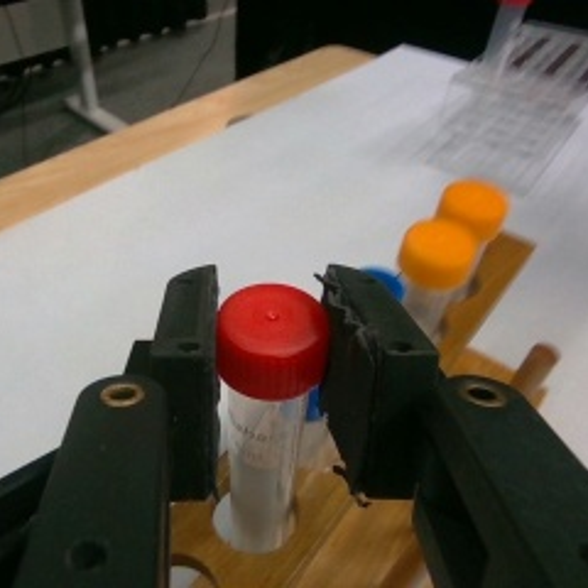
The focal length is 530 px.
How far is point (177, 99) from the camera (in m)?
2.00
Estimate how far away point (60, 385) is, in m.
0.27
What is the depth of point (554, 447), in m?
0.06
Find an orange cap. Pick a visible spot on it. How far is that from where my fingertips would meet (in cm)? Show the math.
Where the fingertips would meet: at (265, 330), depth ≈ 11.4 cm
Orange cap: at (439, 246), depth ≈ 15.4 cm
Ahead = object depth − fingertip depth = 15.4 − 11.4 = 4.0 cm
Right of the fingertips ≈ 5.4 cm
Down from the fingertips ≈ -2.2 cm
Total distance = √(ahead² + right² + down²) = √(4.0² + 5.4² + (-2.2)²) = 7.1 cm
